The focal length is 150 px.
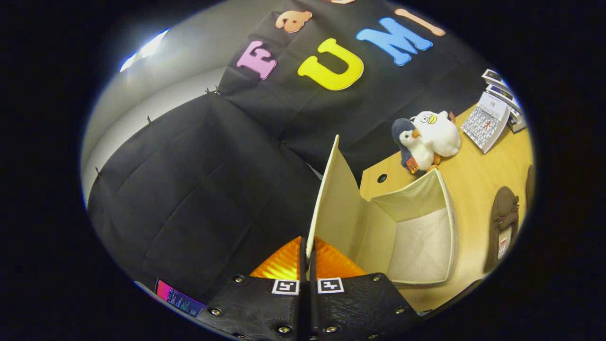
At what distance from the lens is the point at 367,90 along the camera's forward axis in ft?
2.042

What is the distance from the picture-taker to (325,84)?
681 mm

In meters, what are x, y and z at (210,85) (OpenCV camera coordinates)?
(-0.916, -0.988, 1.001)

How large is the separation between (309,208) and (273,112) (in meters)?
0.736

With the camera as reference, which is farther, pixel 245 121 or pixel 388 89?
pixel 245 121

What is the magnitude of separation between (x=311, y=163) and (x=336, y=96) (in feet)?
1.776

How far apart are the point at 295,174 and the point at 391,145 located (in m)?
0.607

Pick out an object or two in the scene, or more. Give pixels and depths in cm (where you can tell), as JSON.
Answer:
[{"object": "desk calendar", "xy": [485, 123]}, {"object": "wooden table", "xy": [478, 180]}, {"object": "dark brown shoe", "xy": [503, 222]}, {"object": "cream fabric storage box", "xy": [416, 236], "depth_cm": 31.1}]

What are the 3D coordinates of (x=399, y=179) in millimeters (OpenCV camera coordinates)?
(378, 13, 556)

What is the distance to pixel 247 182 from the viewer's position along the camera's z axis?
0.801 metres

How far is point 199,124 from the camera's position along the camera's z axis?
2.535 ft

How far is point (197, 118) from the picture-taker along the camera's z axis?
2.553 ft

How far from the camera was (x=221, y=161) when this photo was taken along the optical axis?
30.42 inches

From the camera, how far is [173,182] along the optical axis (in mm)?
585

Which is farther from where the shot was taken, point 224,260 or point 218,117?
point 218,117

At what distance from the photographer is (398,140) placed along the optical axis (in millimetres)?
433

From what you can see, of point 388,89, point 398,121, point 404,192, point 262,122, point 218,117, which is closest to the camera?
point 404,192

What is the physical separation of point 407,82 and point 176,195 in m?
1.302
